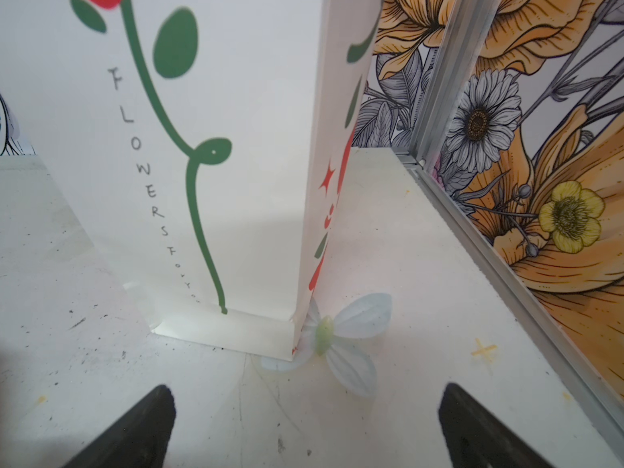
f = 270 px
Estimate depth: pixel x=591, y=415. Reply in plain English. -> The distance from the camera to pixel x=591, y=415 is 187 mm.
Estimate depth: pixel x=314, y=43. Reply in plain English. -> The distance from the camera to pixel x=314, y=43 is 72 mm.
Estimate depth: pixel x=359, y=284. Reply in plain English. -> The distance from the camera to pixel x=359, y=284 is 246 mm.
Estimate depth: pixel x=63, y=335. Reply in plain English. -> The distance from the camera to pixel x=63, y=335 is 193 mm.
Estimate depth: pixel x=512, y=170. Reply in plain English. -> The distance from the camera to pixel x=512, y=170 is 334 mm.
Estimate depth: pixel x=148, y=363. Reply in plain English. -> The distance from the camera to pixel x=148, y=363 is 184 mm.
